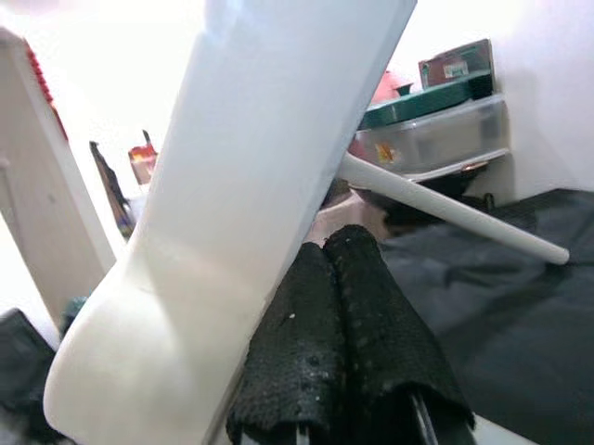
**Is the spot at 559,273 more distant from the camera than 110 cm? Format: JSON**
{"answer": false}

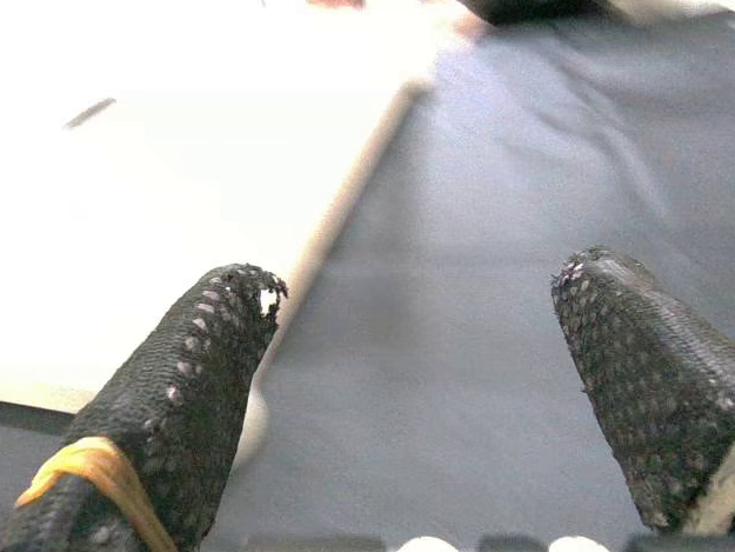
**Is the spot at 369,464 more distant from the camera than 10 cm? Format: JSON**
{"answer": true}

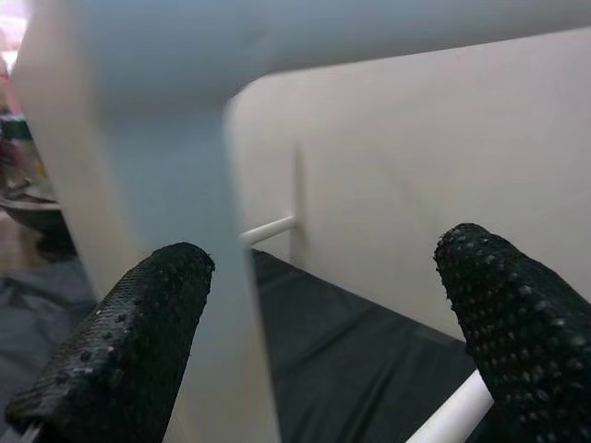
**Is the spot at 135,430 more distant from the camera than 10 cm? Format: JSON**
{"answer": false}

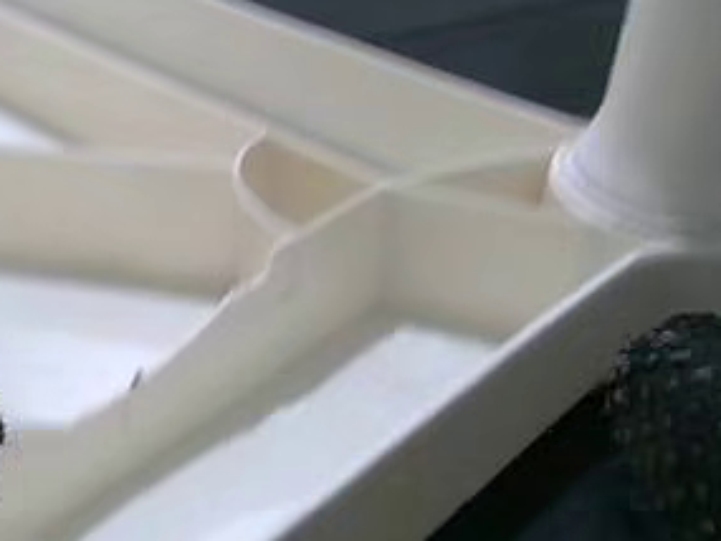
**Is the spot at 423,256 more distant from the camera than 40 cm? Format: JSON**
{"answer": false}

